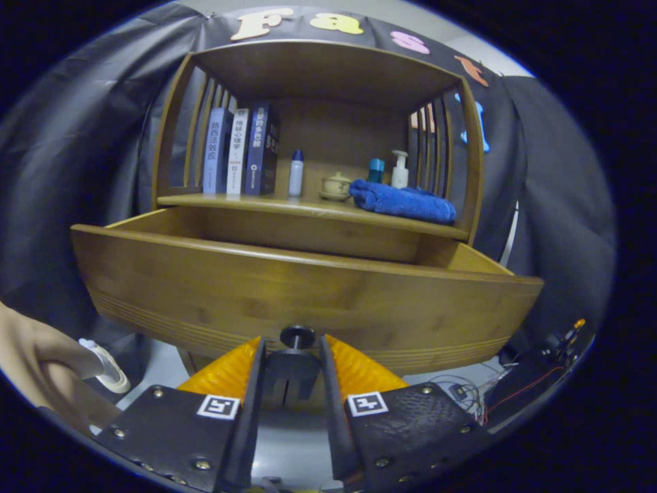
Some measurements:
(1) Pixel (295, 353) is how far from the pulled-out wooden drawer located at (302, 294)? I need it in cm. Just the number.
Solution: 5.1
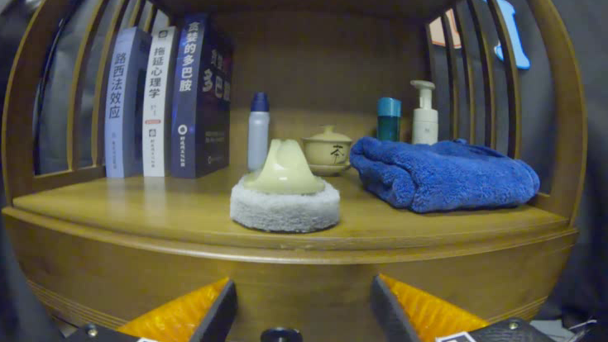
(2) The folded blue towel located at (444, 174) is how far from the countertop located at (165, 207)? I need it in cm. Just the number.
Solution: 22.8
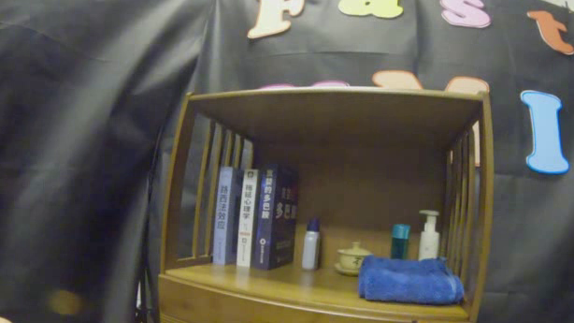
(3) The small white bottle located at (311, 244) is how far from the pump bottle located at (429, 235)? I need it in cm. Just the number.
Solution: 27.9
